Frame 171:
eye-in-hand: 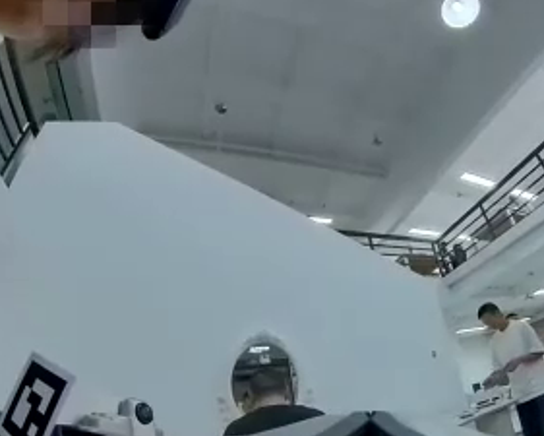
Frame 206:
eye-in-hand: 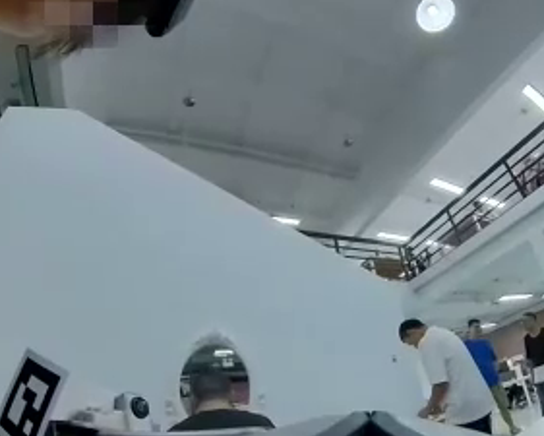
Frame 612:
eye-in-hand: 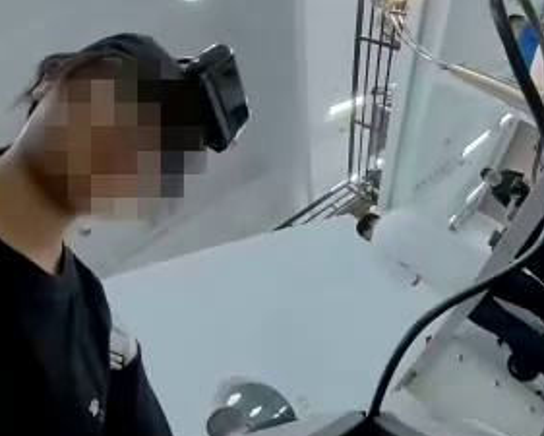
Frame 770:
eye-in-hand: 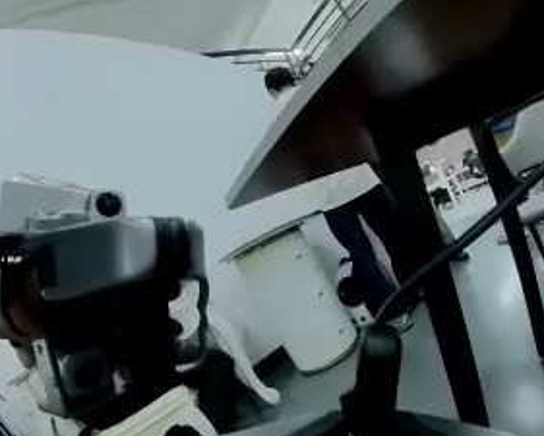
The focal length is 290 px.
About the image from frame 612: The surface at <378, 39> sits 344 cm from the camera.
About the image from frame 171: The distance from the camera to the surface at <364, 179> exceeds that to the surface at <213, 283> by 460 cm.
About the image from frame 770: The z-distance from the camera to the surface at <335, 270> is 169 cm.
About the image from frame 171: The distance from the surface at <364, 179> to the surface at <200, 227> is 522 cm.
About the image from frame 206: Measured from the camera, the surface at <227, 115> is 583 cm away.
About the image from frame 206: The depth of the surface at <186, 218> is 244 cm.
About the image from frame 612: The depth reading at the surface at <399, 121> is 351 cm.
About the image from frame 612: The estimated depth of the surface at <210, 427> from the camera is 109 cm.
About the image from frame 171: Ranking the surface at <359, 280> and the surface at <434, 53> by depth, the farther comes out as the surface at <434, 53>.
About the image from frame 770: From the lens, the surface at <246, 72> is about 253 cm away.
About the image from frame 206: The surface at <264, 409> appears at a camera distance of 175 cm.
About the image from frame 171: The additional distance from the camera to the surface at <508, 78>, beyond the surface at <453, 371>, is 138 cm.
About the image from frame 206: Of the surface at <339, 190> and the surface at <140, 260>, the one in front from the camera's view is the surface at <140, 260>.
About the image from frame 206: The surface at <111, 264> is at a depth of 204 cm.
